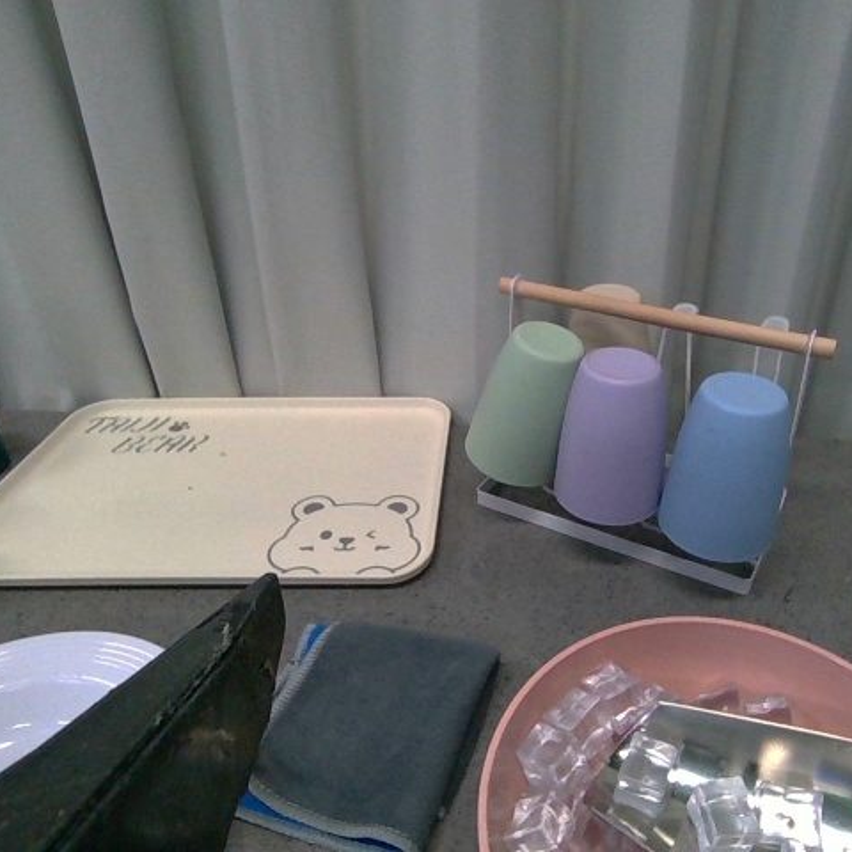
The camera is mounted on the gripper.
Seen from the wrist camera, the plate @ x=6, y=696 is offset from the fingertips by twenty-nine centimetres left.
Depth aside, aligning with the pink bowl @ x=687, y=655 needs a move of eight centimetres right and twenty centimetres down.
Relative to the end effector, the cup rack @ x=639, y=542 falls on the right.
